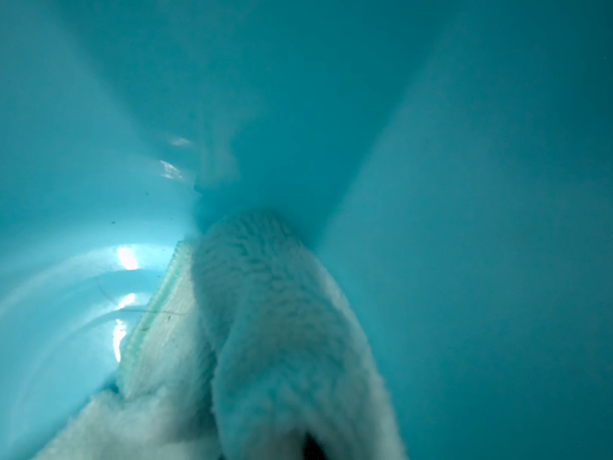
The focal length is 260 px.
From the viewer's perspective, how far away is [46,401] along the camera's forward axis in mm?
87

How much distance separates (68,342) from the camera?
0.091 metres

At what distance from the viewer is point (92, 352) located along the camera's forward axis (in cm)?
9.4

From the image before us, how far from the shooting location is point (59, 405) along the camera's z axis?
0.088 metres

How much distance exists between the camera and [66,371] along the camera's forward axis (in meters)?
0.090

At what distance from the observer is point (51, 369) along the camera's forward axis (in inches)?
3.49

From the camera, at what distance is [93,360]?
3.71 inches

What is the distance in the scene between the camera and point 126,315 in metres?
0.099
